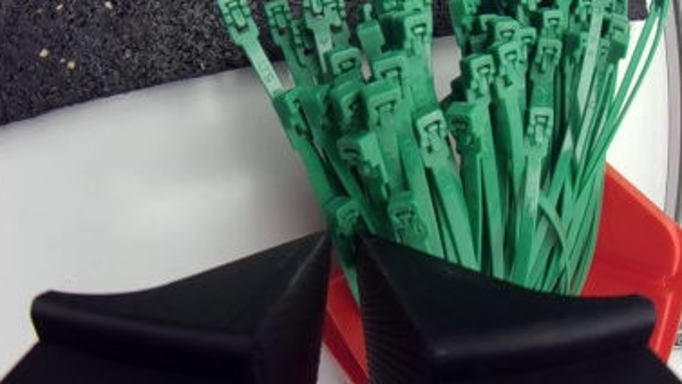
Input: Report the depth value at pixel (635, 105). Give it in mm. No need to be exact.
Output: Looks like 291 millimetres.
Input: please estimate depth for pixel (445, 216)
Give it in mm. No need to be exact.
Output: 109 millimetres from the camera.
Input: which is nearer, pixel (217, 234) or pixel (339, 171)
Output: Pixel (339, 171) is nearer.
Input: Checking: how far is pixel (219, 355) from pixel (635, 105) (mm)? No need to be exact.
Output: That's roughly 382 millimetres.
Input: How much depth separates pixel (219, 355) from pixel (49, 216) (mm)? No need to be exact.
Output: Depth difference is 100 millimetres.
Input: Where along the depth axis is pixel (9, 11), counting from the camera (mm)? No need to be exact.
Output: I'd estimate 107 millimetres.
